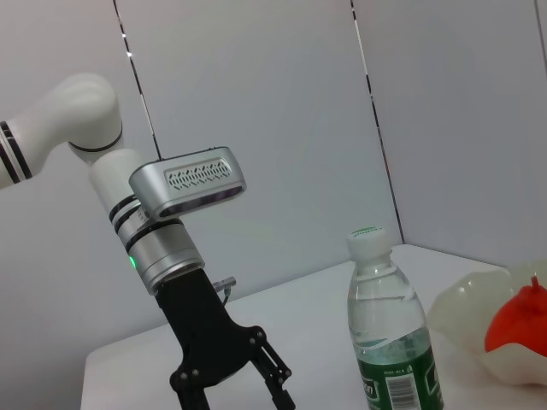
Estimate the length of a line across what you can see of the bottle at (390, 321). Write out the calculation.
True span ≈ 5.9 cm
Endpoints: (350, 331), (424, 314)
Span in pixels = √((424 - 350)² + (331 - 314)²) = 76 px
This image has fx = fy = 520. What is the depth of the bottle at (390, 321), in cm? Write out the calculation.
Distance = focal length × true span / span in pixels = 520 × 5.9 / 76 = 40.4 cm
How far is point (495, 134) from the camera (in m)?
0.698
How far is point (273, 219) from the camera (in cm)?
93.4
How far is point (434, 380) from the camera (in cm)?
40.4
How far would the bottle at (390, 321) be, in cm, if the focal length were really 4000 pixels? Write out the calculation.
Distance = focal length × true span / span in pixels = 4000 × 5.9 / 76 = 310.5 cm
